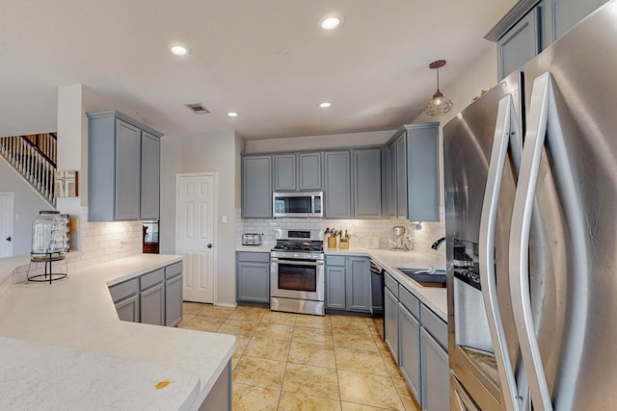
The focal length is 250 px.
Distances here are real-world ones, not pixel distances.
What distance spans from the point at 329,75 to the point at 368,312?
296 centimetres

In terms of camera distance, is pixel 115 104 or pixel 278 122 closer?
pixel 115 104

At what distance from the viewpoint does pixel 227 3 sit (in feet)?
5.01

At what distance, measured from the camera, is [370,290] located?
337 centimetres

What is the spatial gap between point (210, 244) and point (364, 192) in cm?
254

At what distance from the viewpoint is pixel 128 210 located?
107 inches

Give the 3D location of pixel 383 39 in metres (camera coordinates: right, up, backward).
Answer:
(0.56, 1.25, -1.87)

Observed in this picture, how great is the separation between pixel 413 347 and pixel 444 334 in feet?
1.98

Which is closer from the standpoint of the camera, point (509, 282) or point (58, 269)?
point (509, 282)

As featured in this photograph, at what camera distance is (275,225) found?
13.9 feet

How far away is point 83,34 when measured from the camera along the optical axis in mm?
1763

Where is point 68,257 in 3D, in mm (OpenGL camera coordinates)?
(-2201, -478, -2289)

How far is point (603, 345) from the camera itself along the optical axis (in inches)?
16.6

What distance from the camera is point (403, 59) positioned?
2119 millimetres

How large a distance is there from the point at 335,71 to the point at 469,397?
7.89ft

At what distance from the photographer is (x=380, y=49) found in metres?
1.99

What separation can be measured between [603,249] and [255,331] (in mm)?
3192

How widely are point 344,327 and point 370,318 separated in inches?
18.9

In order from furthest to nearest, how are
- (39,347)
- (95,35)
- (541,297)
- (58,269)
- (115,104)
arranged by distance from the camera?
(115,104)
(58,269)
(95,35)
(39,347)
(541,297)

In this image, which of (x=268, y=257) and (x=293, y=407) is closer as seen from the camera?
(x=293, y=407)

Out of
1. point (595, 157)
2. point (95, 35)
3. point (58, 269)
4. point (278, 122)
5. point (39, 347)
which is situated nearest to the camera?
point (595, 157)

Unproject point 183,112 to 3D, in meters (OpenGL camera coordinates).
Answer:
(-1.58, 1.19, -3.16)

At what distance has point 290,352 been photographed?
2.58 m
